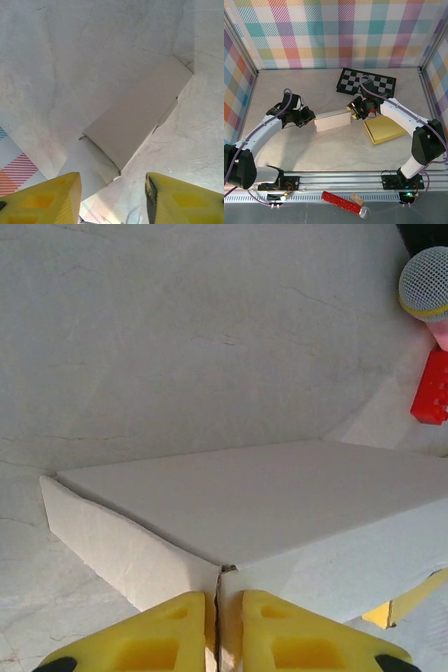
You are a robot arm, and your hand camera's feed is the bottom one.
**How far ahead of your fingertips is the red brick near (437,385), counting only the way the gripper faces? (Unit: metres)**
approximately 0.300 m

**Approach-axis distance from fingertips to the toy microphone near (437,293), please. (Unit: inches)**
approximately 10.0 in

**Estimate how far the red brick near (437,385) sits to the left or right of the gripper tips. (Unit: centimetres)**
right 20.5 cm

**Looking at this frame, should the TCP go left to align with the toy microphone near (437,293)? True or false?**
false

